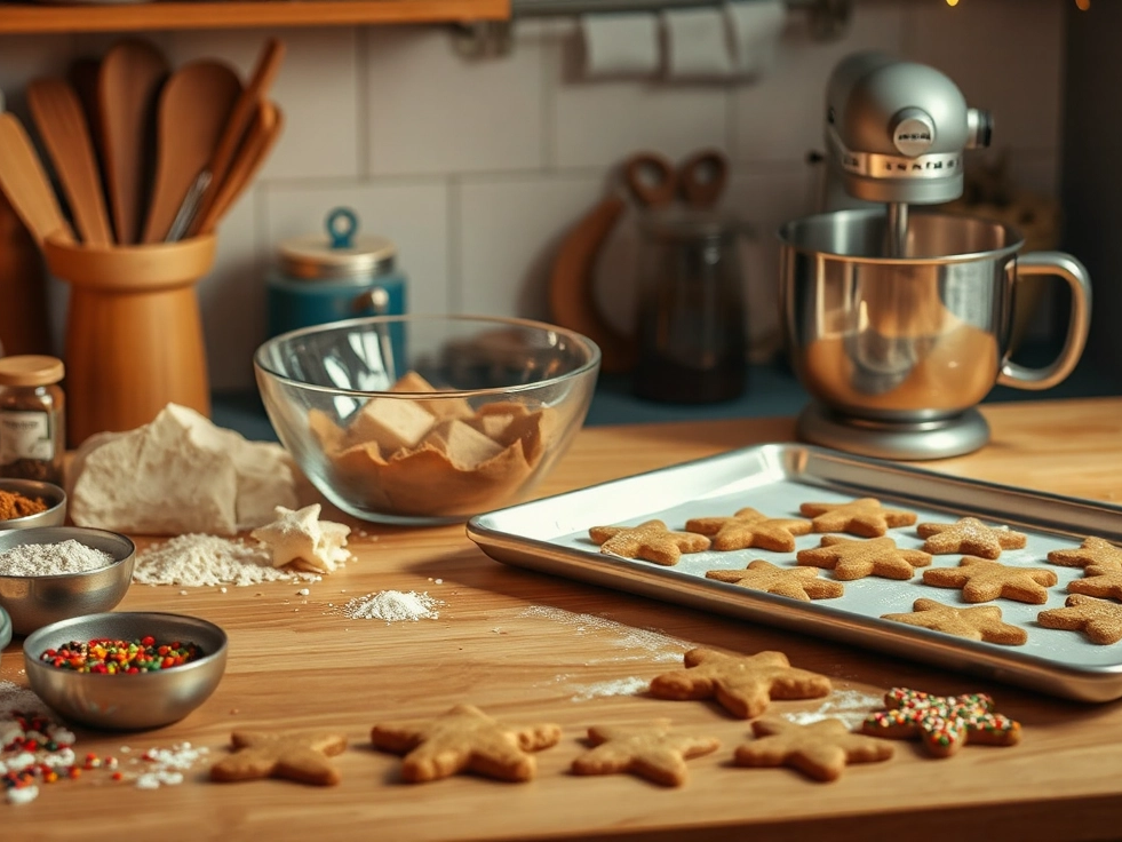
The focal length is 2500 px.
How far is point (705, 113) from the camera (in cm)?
227.4
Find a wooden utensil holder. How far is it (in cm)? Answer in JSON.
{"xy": [132, 332], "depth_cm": 190.7}
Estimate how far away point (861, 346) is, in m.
1.777
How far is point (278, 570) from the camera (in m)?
1.562
